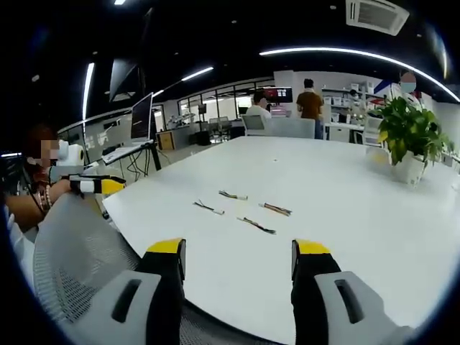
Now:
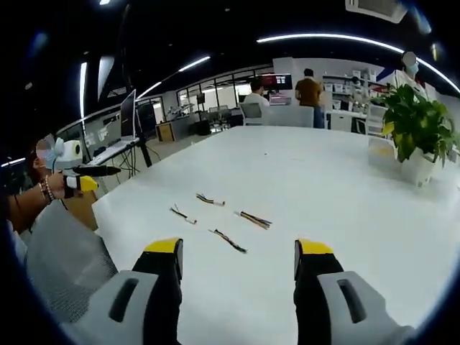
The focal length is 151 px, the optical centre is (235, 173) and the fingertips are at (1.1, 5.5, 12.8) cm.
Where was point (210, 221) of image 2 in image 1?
[237, 211]
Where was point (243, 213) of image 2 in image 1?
[266, 205]
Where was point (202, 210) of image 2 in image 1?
[227, 204]
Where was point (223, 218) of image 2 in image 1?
[249, 209]
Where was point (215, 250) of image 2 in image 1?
[244, 234]
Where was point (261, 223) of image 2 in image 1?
[284, 212]
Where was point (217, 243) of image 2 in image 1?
[245, 228]
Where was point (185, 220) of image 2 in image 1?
[212, 211]
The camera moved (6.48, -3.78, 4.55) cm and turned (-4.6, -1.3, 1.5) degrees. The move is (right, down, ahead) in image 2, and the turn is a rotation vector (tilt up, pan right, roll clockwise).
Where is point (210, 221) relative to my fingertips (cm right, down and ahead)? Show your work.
Same point in image 1: (237, 211)
Lens distortion: small
With the camera's turn undone = (237, 211) rotated by (4.6, 1.3, -1.5) degrees = (241, 198)
Shift in x = 241 − 210 = 31 px
Pixels from centre = 241 − 235 = 6 px
Depth = (focal length × move right − pixels from centre × move ahead) ÷ shift = (151 × 6.48 − 6 × 4.55) ÷ 31 = (978.48 − 27.3) ÷ 31 = 951.18 ÷ 31 = 30.7 cm
Right of the camera ≈ -5.3 cm
Down from the camera ≈ 10.1 cm
From the fingertips = (right, down, depth) − fingertips = (-5.3, 10.1, 30.7) − (1.1, 5.5, 12.8) = (-6.4, 4.6, 17.9) cm
Between the fingers? no
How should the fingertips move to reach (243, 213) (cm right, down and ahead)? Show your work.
Same point in image 1: (266, 205)
Lens distortion: small
With the camera's turn undone = (266, 205) rotated by (4.6, 1.3, -1.5) degrees = (270, 192)
Shift in x = 270 − 243 = 27 px
Pixels from centre = 270 − 235 = 35 px
Depth = (focal length × move right − pixels from centre × move ahead) ÷ shift = (151 × 6.48 − 35 × 4.55) ÷ 27 = (978.48 − 159.25) ÷ 27 = 819.23 ÷ 27 = 30.3 cm
Right of the camera ≈ 1.6 cm
Down from the camera ≈ 8.2 cm
From the fingertips = (right, down, depth) − fingertips = (1.6, 8.2, 30.3) − (1.1, 5.5, 12.8) = (0.5, 2.7, 17.5) cm
Between the fingers? no
